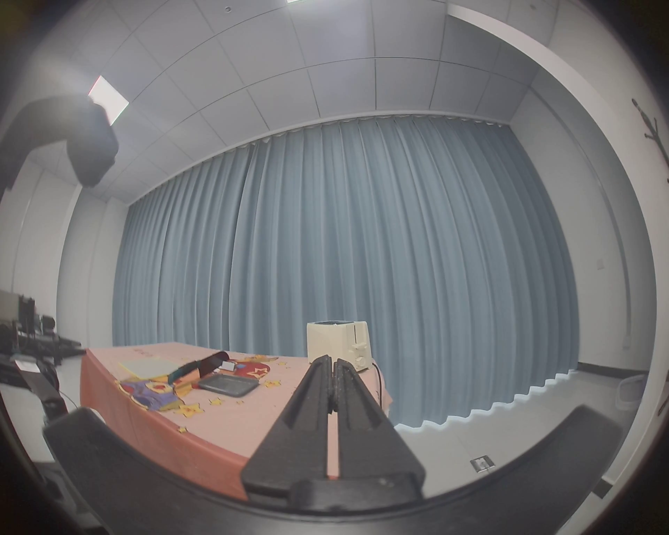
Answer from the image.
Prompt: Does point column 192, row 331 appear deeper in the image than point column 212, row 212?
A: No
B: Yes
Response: A

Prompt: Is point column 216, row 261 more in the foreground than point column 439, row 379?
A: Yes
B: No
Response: B

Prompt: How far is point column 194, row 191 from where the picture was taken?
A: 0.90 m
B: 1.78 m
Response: B

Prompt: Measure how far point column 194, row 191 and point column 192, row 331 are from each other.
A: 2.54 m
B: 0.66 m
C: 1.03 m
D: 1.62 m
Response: D

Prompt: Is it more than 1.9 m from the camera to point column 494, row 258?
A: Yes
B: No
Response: B

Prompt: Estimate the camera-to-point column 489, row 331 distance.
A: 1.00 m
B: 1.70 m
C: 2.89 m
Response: A

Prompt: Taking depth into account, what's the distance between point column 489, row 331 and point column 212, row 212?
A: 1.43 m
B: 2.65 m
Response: B

